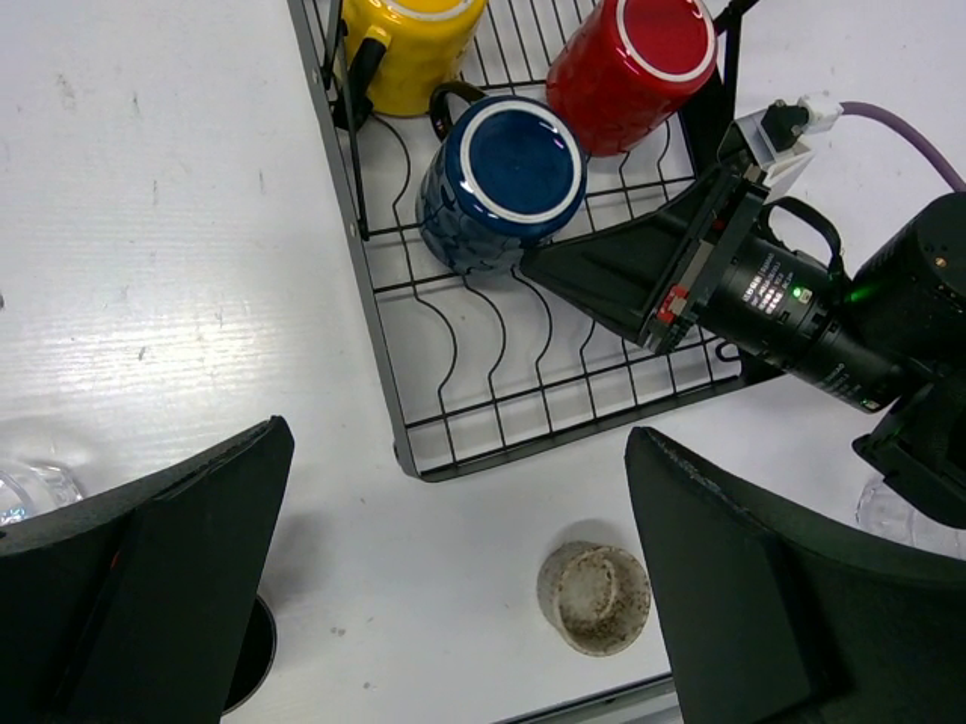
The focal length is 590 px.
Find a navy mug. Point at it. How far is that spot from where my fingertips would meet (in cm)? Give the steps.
Where the fingertips would meet: at (457, 436), depth ≈ 14.9 cm
Navy mug: at (503, 174), depth ≈ 32.6 cm
Ahead = object depth - fingertip depth = 32.6 - 14.9 = 17.7 cm
Right of the fingertips ≈ 1.8 cm
Down from the fingertips ≈ -12.3 cm
Total distance = √(ahead² + right² + down²) = √(17.7² + 1.8² + (-12.3)²) = 21.6 cm
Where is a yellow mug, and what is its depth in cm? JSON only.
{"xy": [408, 30], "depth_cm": 31.3}
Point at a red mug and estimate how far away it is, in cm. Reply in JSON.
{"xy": [634, 53], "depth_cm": 35.2}
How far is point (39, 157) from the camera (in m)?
0.353
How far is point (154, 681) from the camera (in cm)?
8.9
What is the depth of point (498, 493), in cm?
41.9
